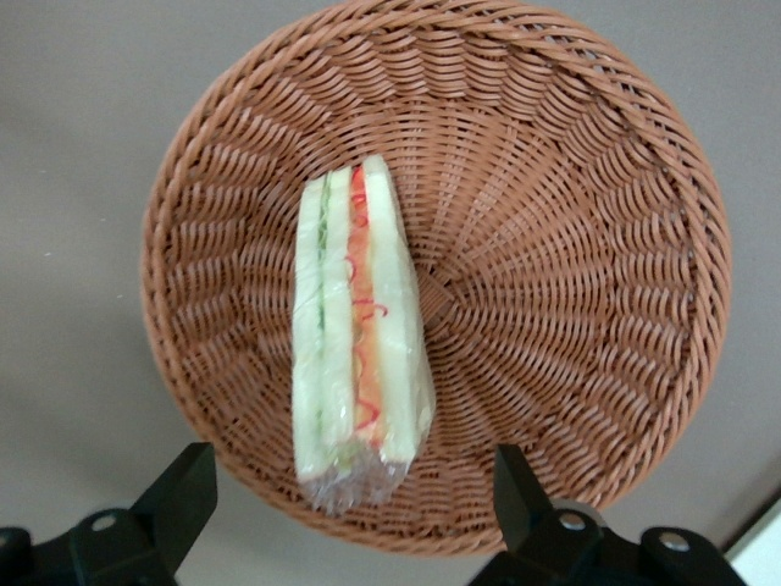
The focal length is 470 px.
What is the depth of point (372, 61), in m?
0.225
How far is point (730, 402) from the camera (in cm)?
29.0
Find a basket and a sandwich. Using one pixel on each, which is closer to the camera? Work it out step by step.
Basket: at (574, 305), depth ≈ 26.8 cm
Sandwich: at (353, 330), depth ≈ 19.5 cm
Depths: 19.5 < 26.8
Closer: sandwich
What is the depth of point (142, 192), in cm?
29.1
